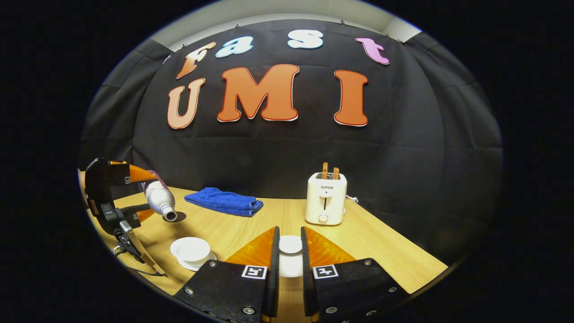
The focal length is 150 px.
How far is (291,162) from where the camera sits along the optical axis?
61.4cm

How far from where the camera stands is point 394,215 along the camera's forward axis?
50.4 cm

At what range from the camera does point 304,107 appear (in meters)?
0.54

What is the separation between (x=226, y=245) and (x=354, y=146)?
0.61m

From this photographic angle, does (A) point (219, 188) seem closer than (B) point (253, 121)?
No

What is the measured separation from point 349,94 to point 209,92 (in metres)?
0.66

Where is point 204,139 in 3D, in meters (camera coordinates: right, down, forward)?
(-0.414, -0.141, 0.612)

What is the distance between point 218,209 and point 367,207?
0.67 meters

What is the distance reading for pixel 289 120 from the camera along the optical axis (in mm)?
563

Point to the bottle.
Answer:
(160, 200)

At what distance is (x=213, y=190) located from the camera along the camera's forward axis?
65.1 centimetres

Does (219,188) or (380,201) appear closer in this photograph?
(380,201)

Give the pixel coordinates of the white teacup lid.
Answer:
(290, 244)

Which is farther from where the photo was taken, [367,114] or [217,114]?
[217,114]

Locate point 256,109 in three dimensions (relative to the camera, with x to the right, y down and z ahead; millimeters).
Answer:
(-135, -269, 560)

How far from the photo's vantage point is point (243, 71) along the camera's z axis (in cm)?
51.2

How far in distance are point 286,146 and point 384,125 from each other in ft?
1.48

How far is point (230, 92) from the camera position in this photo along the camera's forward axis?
0.54 m

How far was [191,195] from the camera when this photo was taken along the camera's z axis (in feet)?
1.83
